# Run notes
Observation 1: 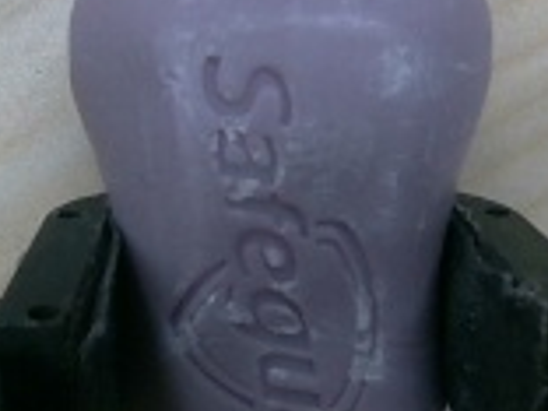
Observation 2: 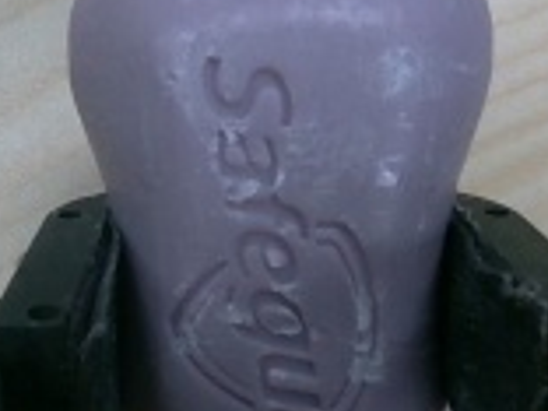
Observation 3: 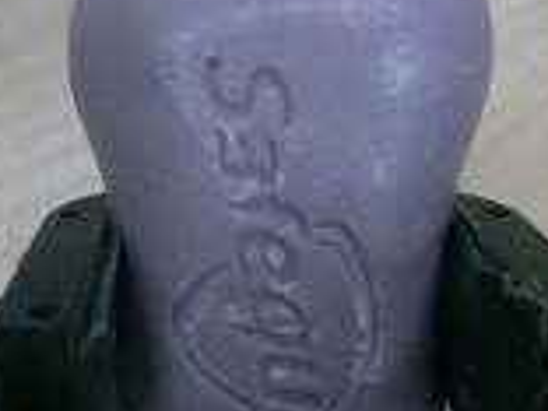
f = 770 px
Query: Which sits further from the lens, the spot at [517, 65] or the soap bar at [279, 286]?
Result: the spot at [517, 65]
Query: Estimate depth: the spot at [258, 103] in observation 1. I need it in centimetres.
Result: around 7.2 centimeters
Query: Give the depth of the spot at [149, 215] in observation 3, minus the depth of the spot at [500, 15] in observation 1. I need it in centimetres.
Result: -4.2 centimeters
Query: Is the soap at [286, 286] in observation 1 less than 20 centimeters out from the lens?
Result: yes
